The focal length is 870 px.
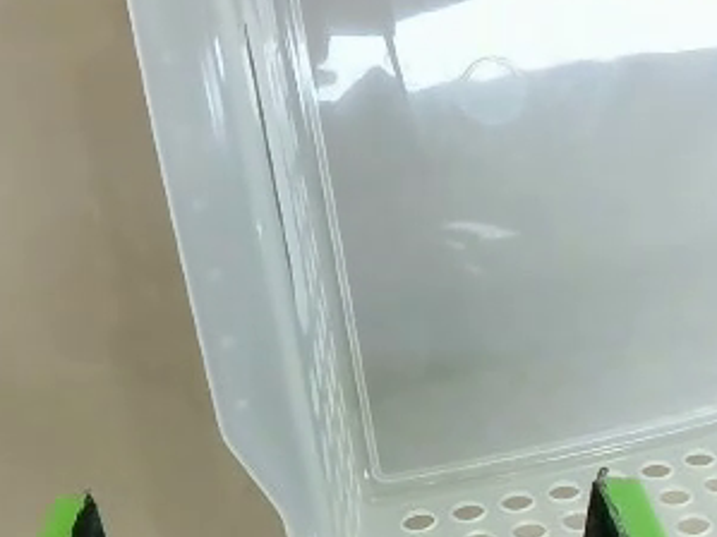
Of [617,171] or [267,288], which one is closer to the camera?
[267,288]

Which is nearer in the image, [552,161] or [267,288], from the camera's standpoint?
[267,288]

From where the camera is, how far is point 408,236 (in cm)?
19.4

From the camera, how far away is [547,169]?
0.193m

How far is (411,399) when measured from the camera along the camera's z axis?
206mm

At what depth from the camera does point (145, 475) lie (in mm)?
208

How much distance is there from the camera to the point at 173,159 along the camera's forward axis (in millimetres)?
112

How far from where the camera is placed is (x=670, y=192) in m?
0.196

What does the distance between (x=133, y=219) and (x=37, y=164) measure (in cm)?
2.5

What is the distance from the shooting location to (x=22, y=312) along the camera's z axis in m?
0.193

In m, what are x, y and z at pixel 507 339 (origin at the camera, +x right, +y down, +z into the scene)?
(0.035, 0.017, 0.204)

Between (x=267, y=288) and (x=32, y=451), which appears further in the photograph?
(x=32, y=451)

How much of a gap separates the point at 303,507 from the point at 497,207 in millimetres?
90

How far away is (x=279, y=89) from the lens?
17.7 cm

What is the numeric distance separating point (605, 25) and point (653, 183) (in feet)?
0.127

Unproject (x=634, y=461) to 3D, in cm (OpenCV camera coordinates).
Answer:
(6.9, 4.8, 20.7)

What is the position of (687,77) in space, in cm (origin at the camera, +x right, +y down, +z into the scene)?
(7.6, -4.4, 18.9)

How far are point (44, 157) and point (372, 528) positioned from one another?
113 mm

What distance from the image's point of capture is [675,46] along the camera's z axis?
0.186m

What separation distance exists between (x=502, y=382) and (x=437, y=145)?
0.197ft
